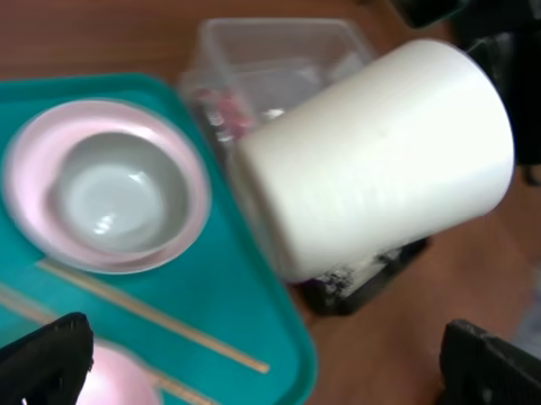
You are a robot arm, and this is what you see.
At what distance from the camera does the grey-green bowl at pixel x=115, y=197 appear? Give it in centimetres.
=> 36.2 cm
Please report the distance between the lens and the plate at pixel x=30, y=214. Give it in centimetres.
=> 30.8 cm
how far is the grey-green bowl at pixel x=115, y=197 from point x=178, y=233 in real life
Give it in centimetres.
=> 7.1 cm
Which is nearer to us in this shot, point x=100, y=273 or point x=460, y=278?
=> point x=100, y=273
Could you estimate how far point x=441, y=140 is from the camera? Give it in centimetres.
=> 12.3 cm
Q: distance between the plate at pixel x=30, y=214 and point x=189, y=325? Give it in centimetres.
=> 17.4 cm
